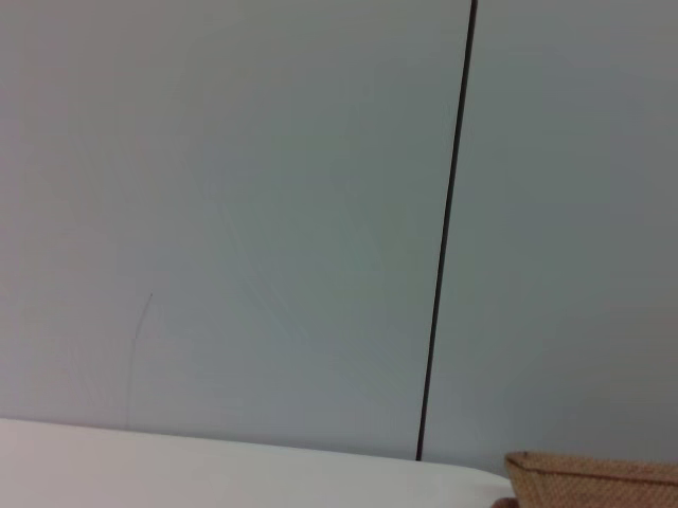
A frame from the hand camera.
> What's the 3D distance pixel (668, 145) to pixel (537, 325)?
11.8 cm
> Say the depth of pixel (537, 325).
37.0 cm
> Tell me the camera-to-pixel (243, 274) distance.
38.2 cm
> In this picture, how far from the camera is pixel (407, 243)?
36.7 cm
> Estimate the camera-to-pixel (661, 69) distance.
33.3 cm
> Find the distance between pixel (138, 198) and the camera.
37.6 cm
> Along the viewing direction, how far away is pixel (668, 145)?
34.3 cm
